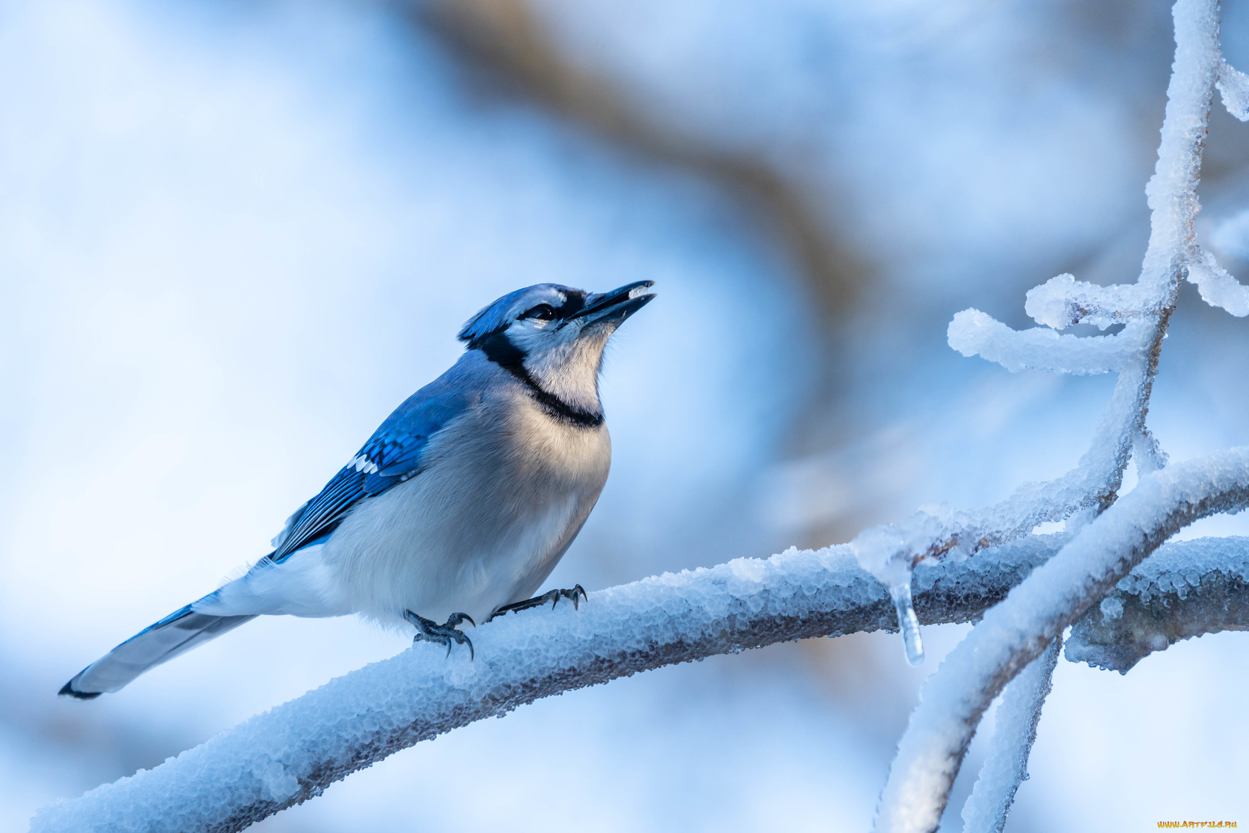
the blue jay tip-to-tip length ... 10 inches
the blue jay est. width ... 3 inches
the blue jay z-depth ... 13 inches
